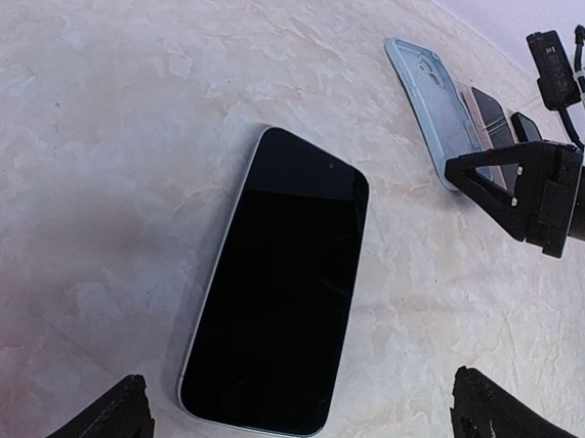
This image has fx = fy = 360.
Q1. Give the depth of the phone at (280, 278) relative to the camera. [centimetres] Round it. Reply in plain English.
A1. It's roughly 16 cm from the lens.

Q2. How far away from the viewer does the surface at (536, 28) sit, in centimetres? Round it. Reply in plain English.
A2. About 49 cm from the camera.

Q3. The surface at (174, 150) vs the surface at (543, 28): is the first one nearer the camera? Return a boolean.
A3. True

Q4. please estimate depth for the surface at (416, 135)
[centimetres] Round it. Reply in plain English.
A4. 27 cm or so.

Q5. Need depth of the surface at (147, 238) from the camera. [centimetres] Round it. Reply in plain English.
A5. Around 15 cm.

